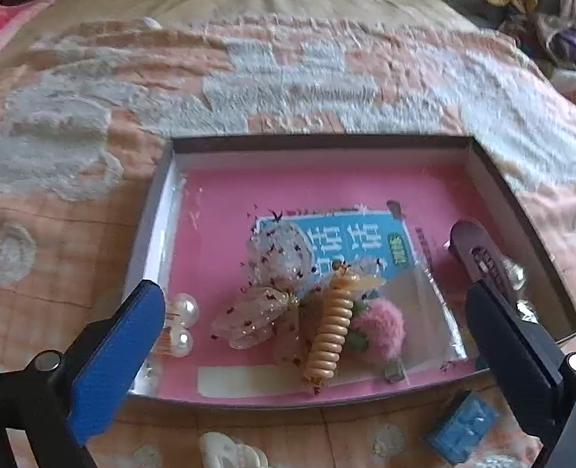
The camera sees the small blue brick-like block at (x=461, y=419) at a depth of 186mm.
From the lens, the ribbed orange hair clip at (x=332, y=330) is about 210mm away.
In this image, the depth of the sheer speckled bow at (x=266, y=300) is roughly 227mm.
